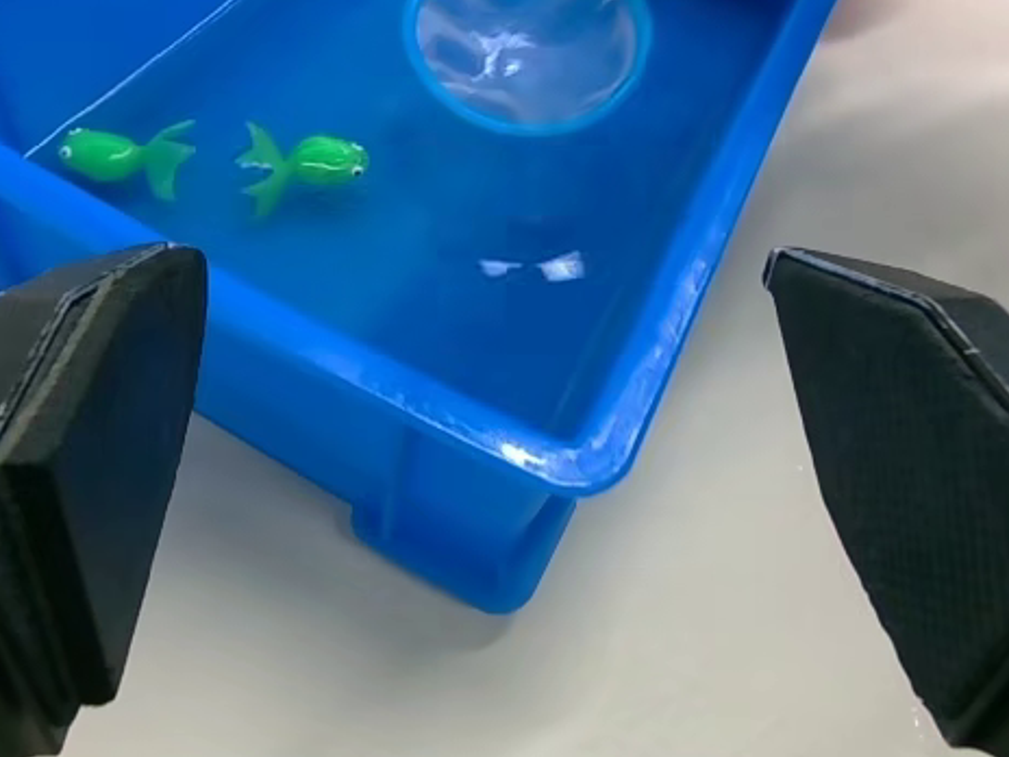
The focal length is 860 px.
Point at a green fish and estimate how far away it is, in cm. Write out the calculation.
Pixel: (101, 155)
Opposite edges: (71, 169), (186, 160)
Size in the image = sqrt((186 - 71)^2 + (169 - 160)^2) = 115 px
True size: about 3.2 cm
Depth = focal length * true size / size in the image = 860 * 3.2 / 115 = 23.9 cm
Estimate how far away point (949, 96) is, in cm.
35.9
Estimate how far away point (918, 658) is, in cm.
7.2
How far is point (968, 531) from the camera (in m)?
0.066
